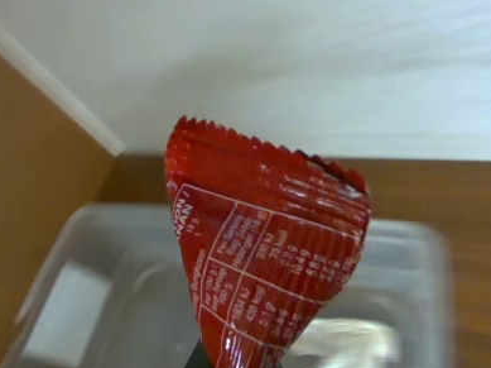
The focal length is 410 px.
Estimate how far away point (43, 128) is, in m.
0.486
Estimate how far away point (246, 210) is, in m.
0.077
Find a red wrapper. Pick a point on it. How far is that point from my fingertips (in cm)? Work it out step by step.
Where the fingertips would meet: at (235, 331), depth: about 9.5 cm
Red wrapper: at (269, 204), depth: about 7.7 cm
Ahead = object depth - fingertip depth = 7.7 - 9.5 = -1.8 cm
Right of the fingertips: about 0.7 cm
Down from the fingertips: about -3.0 cm
Distance = sqrt(ahead^2 + right^2 + down^2) = sqrt((-1.8)^2 + 0.7^2 + (-3.0)^2) = 3.6 cm
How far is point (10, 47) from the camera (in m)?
0.437
